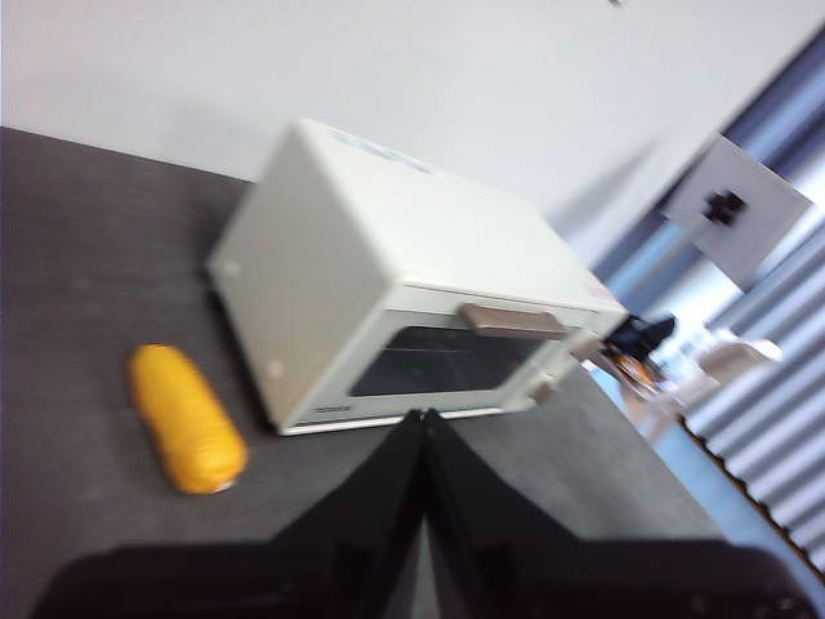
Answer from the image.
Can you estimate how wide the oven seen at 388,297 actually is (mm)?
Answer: 280 mm.
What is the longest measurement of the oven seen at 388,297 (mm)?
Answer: 407 mm.
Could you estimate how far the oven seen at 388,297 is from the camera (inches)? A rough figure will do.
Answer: 16 in.
